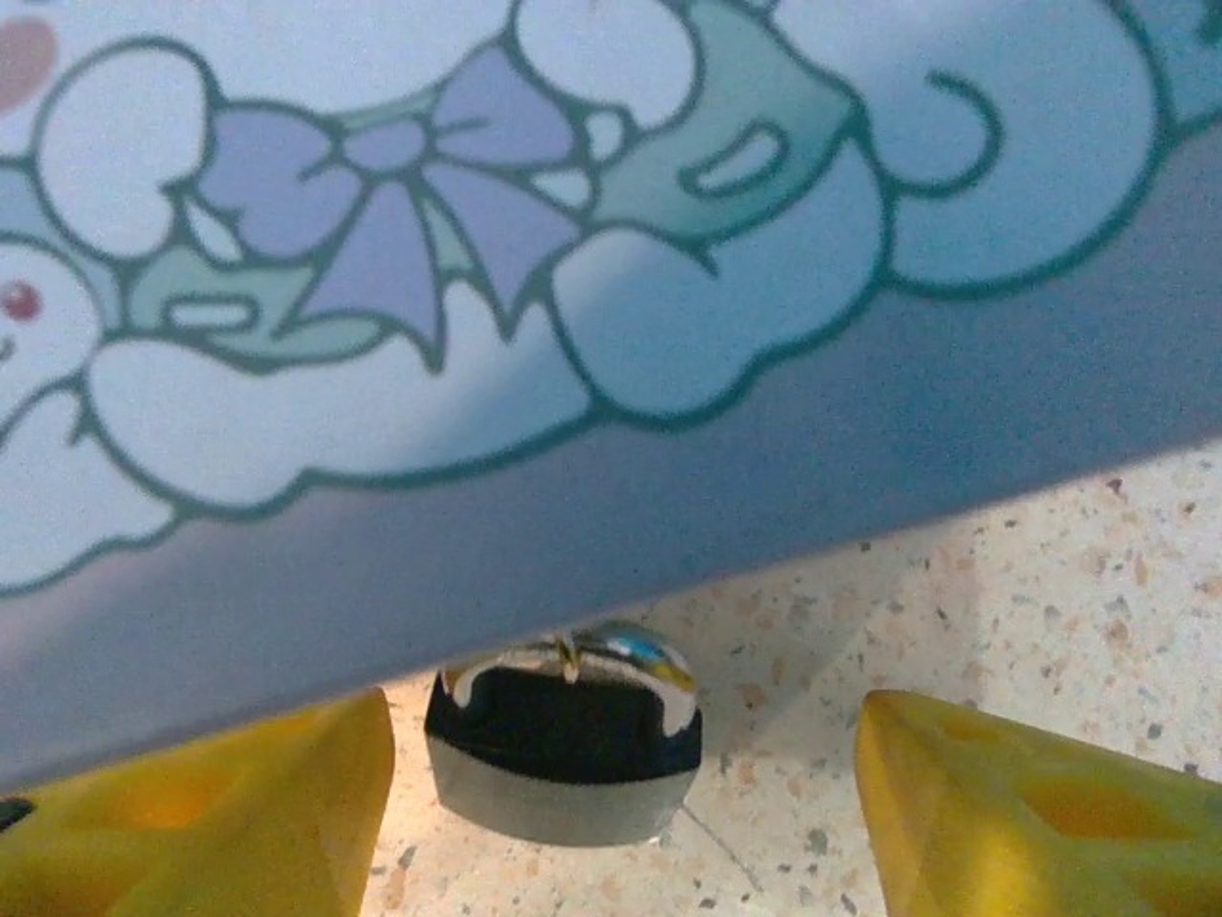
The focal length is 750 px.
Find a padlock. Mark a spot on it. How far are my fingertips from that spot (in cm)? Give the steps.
Where the fingertips would meet: at (621, 730), depth ≈ 9.3 cm
Padlock: at (562, 740), depth ≈ 8.2 cm
Forward = object depth - fingertip depth = 8.2 - 9.3 = -1.1 cm
Right of the fingertips ≈ -0.7 cm
Down from the fingertips ≈ -0.3 cm
Distance = √(forward² + right² + down²) = √((-1.1)² + (-0.7)² + (-0.3)²) = 1.3 cm
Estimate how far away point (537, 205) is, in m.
0.039
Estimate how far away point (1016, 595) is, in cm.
11.0
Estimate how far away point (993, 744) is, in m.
0.073
